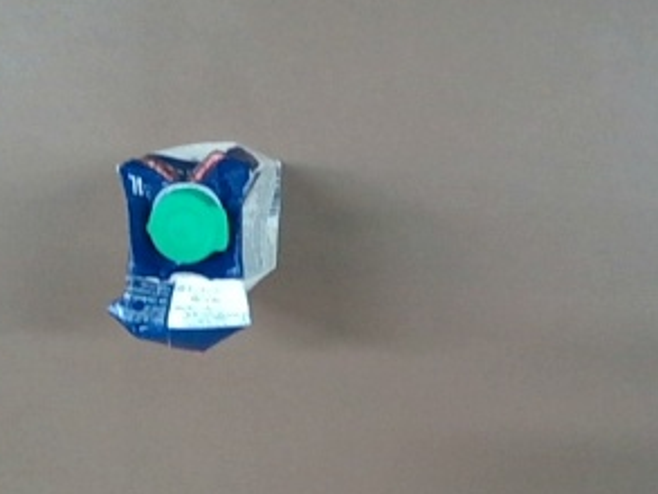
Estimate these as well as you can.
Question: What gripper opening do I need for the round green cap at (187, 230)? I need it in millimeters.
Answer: 34 millimeters

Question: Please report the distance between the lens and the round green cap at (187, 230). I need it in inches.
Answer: 14.8 inches

